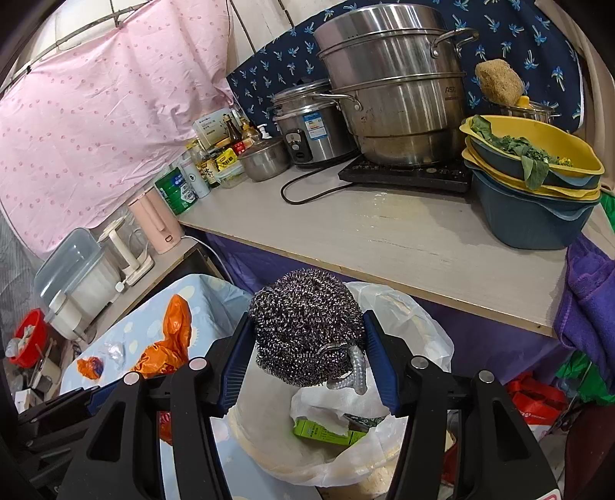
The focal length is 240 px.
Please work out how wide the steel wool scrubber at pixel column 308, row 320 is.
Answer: 1.9 in.
